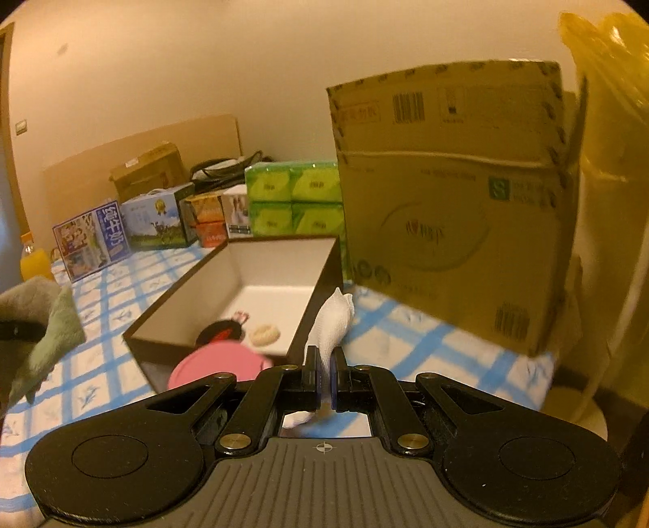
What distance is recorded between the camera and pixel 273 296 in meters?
0.63

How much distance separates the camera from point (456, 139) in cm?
33.2

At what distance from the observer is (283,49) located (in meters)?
1.23

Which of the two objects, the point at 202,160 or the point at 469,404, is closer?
the point at 469,404

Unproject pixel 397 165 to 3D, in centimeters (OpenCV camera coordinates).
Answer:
(11.2, -17.6, 42.9)

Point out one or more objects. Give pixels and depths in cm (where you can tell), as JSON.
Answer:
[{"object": "thin white cloth", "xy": [335, 321], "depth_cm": 15.0}, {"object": "orange juice bottle", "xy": [35, 260]}, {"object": "large cardboard carton", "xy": [454, 203], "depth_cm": 37.8}]

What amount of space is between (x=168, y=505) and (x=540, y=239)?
0.40 metres

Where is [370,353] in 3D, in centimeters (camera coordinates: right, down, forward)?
(7.2, 10.8, 44.6)

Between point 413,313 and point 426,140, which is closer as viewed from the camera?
point 426,140

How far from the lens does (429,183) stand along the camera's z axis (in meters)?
0.40

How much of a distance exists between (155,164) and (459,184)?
63.72 inches

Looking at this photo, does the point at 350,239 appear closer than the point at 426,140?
No

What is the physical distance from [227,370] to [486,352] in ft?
1.18

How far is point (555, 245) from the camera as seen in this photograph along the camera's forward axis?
0.934 ft

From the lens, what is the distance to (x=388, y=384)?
0.278 feet

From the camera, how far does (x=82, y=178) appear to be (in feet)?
4.17

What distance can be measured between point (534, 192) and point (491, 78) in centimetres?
14.5

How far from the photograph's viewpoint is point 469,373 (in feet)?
1.22
